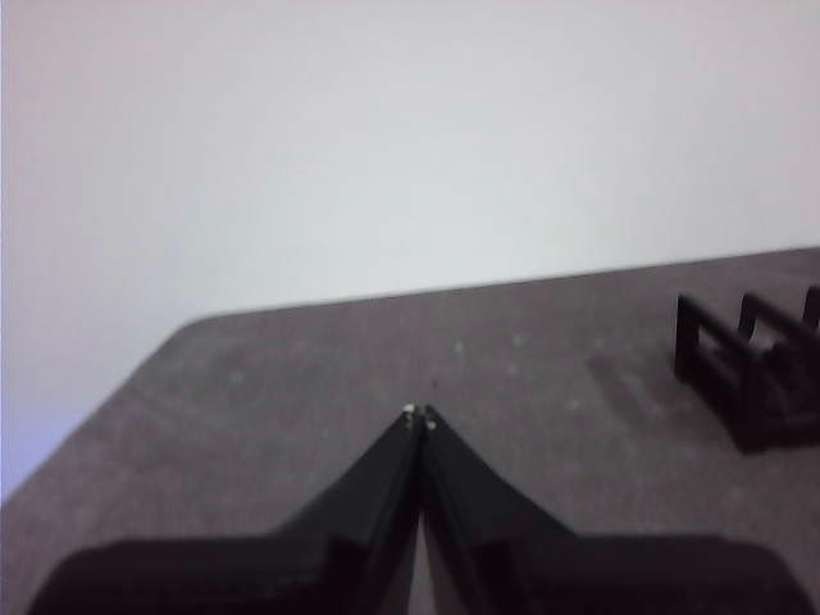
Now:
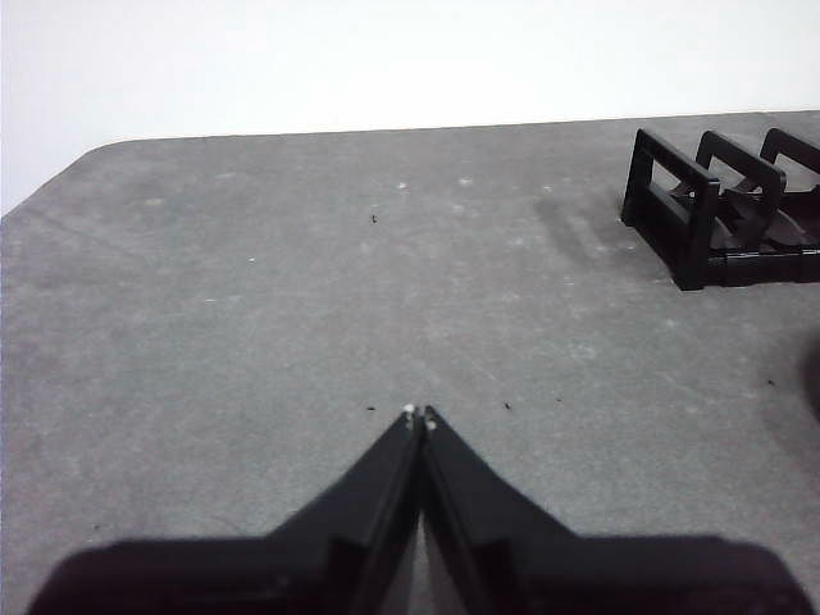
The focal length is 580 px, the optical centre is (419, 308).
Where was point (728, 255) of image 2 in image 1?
[786, 418]
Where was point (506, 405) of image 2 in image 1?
hidden
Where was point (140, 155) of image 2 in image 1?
[224, 329]
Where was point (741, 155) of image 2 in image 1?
[783, 320]
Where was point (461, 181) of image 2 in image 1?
[515, 340]
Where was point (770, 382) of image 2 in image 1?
out of view
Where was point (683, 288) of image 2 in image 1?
[745, 453]
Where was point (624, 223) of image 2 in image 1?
[678, 381]
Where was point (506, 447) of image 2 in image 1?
out of view
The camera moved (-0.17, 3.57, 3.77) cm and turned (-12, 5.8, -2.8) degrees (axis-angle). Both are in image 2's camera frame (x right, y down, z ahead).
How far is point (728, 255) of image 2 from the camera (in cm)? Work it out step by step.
In image 1: (786, 418)
Lens distortion: small
Without the rotation = (786, 418) rotated by (12, -5.8, 2.8) degrees = (700, 308)
Shift in y = 308 - 255 = 53 px
Pixels from centre = 308 - 308 = 0 px
Depth = (focal length * move down - pixels from centre * move ahead) / shift = (580 * 3.57 - 0 * 3.77) / 53 = (2070.6 - 0) / 53 = 2070.6 / 53 = 39.1 cm
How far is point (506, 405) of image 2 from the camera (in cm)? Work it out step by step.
In image 1: hidden, so can't triangulate
Estimated depth ~ 30.9 cm
